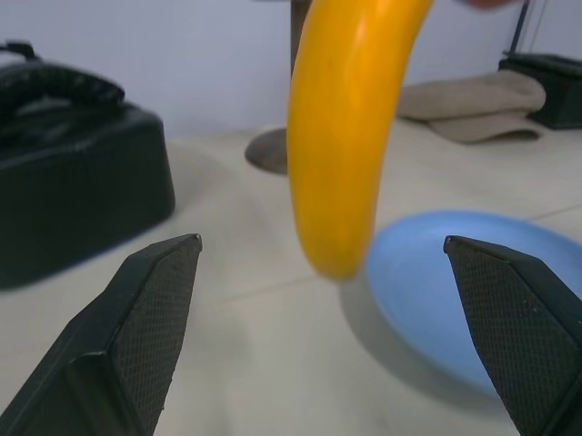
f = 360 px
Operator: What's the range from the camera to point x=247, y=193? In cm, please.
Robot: About 40.7 centimeters.
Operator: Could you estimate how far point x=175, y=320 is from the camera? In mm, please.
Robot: Approximately 81 millimeters.
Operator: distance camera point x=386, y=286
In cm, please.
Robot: That's 26.6 centimeters.
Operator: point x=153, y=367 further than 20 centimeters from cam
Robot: No.
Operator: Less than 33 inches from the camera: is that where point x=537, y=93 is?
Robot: Yes.
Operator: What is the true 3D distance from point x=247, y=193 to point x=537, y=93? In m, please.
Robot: Close to 0.458 meters.
